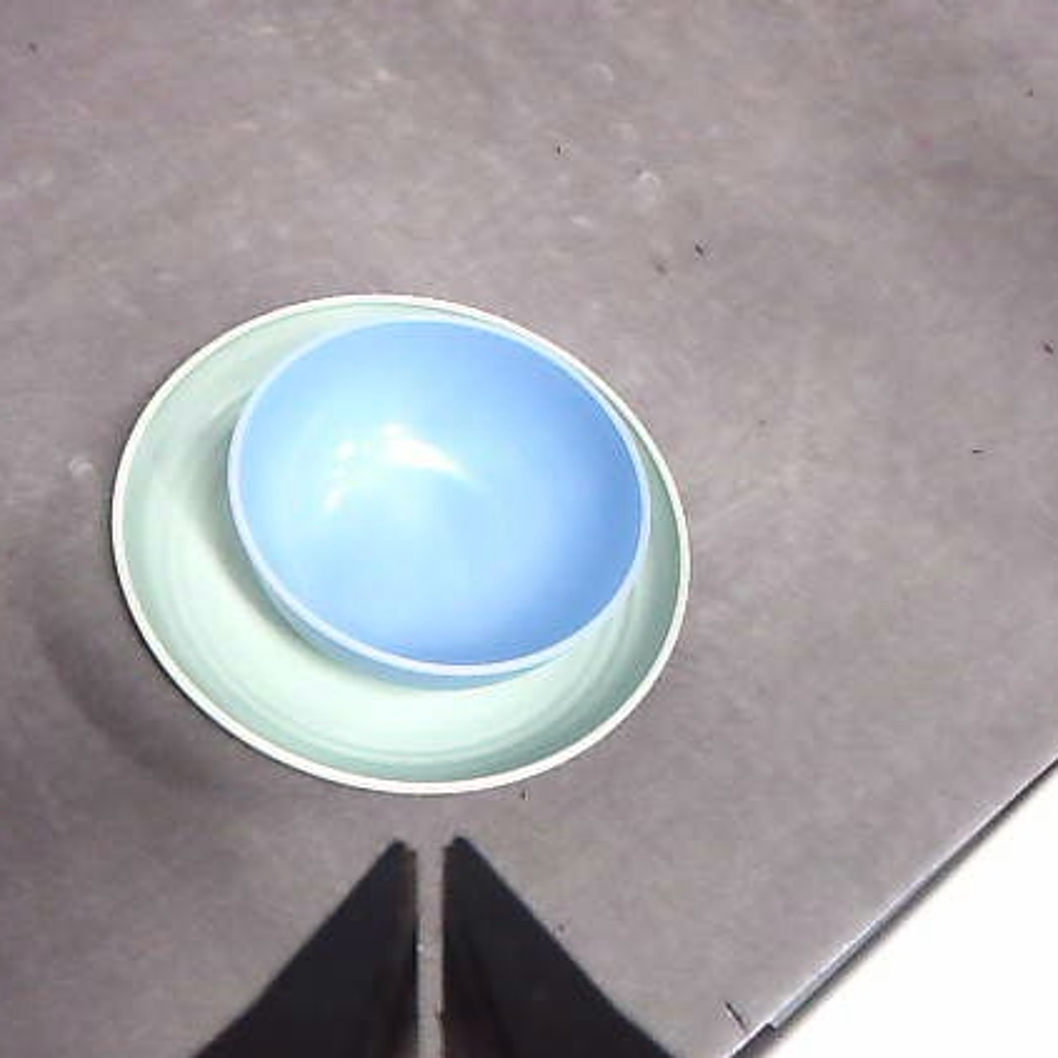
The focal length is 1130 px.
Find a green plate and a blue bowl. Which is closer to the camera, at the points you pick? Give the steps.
Green plate: pixel (348, 726), depth ≈ 36.7 cm
Blue bowl: pixel (443, 506), depth ≈ 41.7 cm
Depths: 36.7 < 41.7
Closer: green plate
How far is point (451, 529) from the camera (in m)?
0.414
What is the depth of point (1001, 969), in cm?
37.6
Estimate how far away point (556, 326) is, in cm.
47.8
